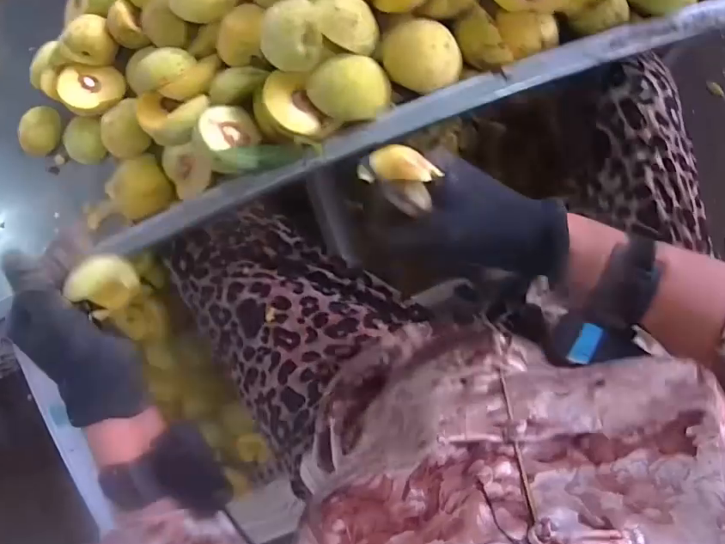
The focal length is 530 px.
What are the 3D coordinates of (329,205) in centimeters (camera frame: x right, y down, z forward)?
(-3.6, -7.6, 60.1)

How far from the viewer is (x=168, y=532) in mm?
317

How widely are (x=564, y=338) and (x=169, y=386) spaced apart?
0.654 m

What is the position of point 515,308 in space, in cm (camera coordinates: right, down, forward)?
(15.4, 3.5, 51.3)

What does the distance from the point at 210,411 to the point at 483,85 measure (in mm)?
675

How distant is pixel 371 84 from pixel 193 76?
0.520 feet

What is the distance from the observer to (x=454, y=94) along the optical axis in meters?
0.398

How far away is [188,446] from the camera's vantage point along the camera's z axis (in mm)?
338

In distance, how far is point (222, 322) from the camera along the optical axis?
507mm

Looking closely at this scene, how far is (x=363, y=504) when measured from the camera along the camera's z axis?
0.708ft

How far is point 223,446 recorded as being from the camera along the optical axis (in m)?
0.847

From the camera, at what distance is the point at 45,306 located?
313mm

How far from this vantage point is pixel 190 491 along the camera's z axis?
0.334 meters

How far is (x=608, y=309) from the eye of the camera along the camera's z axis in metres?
0.316

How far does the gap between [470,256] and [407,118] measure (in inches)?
5.05

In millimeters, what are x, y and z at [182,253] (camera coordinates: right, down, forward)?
(-181, -20, 513)
